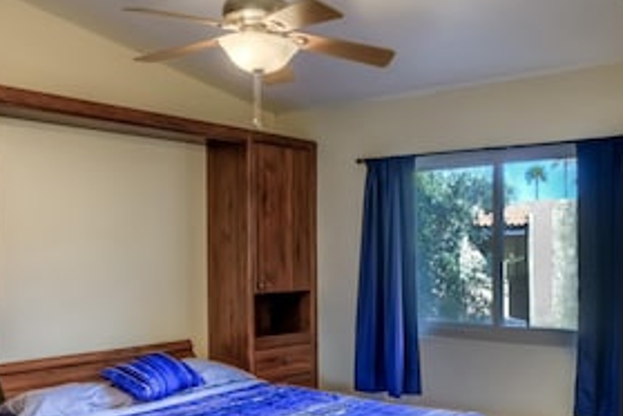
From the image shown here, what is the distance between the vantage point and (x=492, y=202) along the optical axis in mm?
4404

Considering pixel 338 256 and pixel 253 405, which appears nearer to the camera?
pixel 253 405

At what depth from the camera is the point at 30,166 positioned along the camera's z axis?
172 inches

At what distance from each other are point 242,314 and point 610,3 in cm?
303

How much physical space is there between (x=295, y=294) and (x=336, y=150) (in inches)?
44.4

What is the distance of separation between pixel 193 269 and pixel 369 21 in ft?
7.40

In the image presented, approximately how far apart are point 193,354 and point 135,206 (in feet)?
3.61

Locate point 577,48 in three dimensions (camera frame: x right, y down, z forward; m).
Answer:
(1.49, -0.89, 3.75)

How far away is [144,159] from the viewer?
16.1 ft

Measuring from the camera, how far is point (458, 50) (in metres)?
4.02

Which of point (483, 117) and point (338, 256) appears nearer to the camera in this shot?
point (483, 117)

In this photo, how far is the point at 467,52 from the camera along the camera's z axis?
4030mm

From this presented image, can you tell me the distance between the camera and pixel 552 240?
13.5ft

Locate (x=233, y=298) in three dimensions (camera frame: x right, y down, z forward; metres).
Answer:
(-0.51, 0.64, 4.93)

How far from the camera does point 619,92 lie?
382 centimetres

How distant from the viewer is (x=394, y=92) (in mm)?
4855

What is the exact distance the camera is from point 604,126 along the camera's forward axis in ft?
12.7

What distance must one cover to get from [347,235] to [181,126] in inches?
54.7

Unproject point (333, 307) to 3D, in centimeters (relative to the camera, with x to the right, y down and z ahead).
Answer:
(19, 77, 528)

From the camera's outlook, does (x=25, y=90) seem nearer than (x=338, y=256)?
Yes

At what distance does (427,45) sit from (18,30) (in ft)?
7.56
